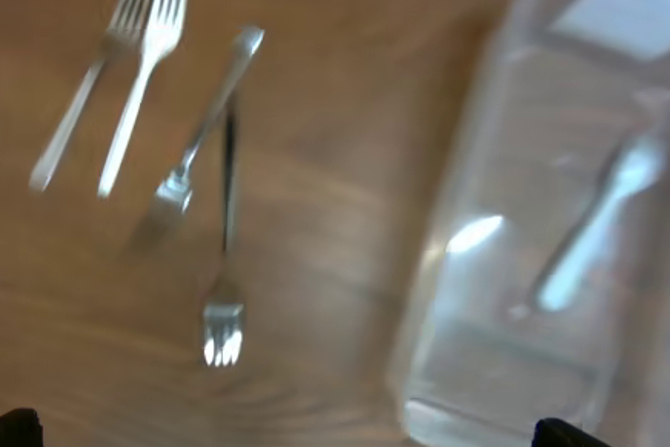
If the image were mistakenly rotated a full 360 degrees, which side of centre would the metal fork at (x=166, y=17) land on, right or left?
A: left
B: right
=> A
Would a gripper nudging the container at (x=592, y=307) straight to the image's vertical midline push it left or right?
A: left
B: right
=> A
